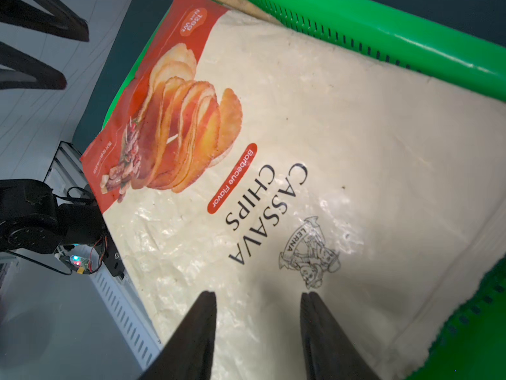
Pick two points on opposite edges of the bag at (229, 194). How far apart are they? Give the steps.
Actual size ≈ 30.1 cm
Edge pixels: (89, 146), (479, 281)
Size in the image = √((479 - 89)² + (281 - 146)²) = 413 px
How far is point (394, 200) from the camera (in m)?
0.104
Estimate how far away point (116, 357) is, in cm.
32.5
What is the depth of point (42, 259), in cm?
49.2
